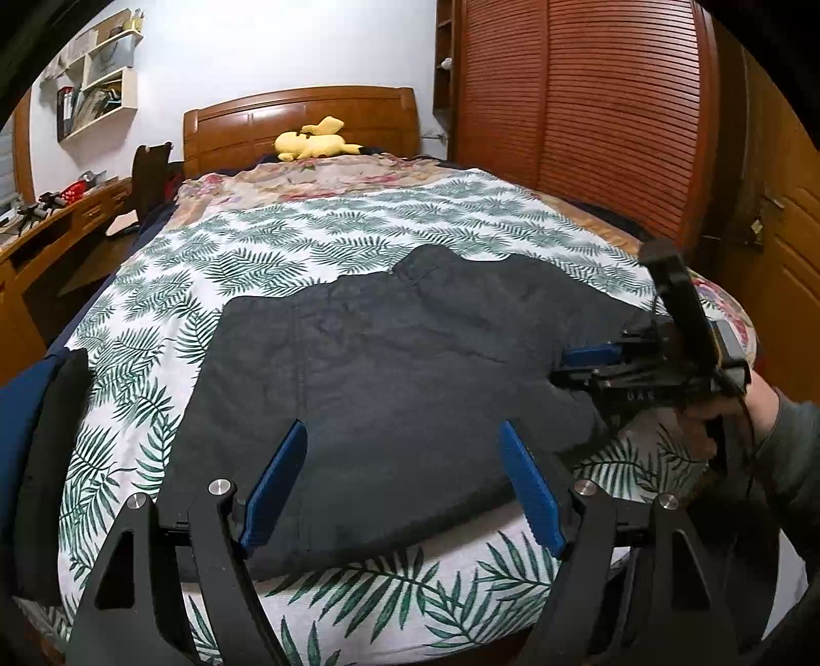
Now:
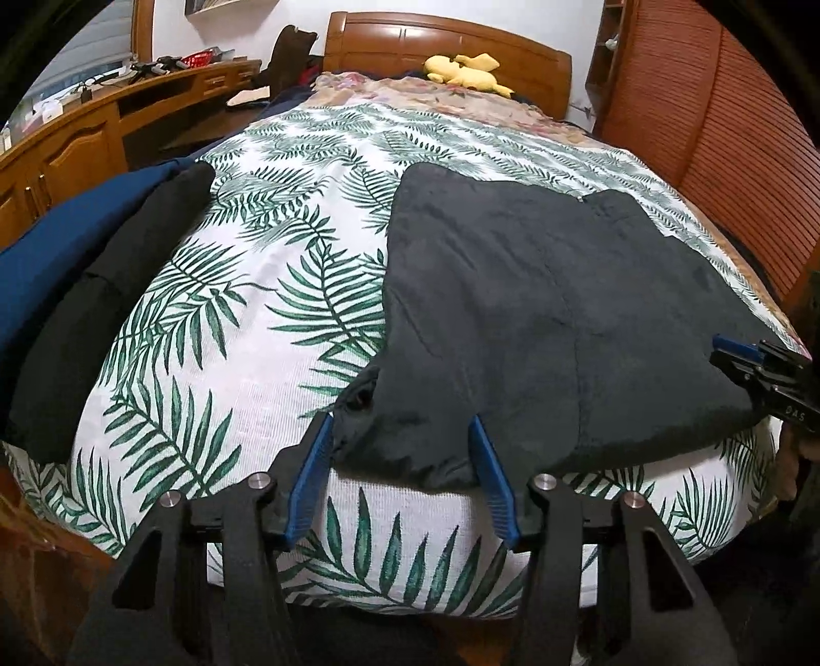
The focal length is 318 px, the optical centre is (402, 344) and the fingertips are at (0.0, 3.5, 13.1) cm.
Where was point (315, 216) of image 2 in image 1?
[154, 390]
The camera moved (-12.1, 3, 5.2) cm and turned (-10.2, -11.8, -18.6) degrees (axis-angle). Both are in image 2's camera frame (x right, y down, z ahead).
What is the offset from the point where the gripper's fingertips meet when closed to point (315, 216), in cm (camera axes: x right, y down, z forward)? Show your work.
Same point in image 1: (154, 390)
Lens distortion: too large to triangulate
Depth by eye ≈ 25.6 cm
Right of the camera ≈ -7.7 cm
Down from the camera ≈ -11.3 cm
From the fingertips = (right, down, depth) - fingertips = (-7.7, -11.3, 25.6) - (0.0, 3.5, 13.1) = (-7.7, -14.8, 12.5) cm
Between the fingers? no
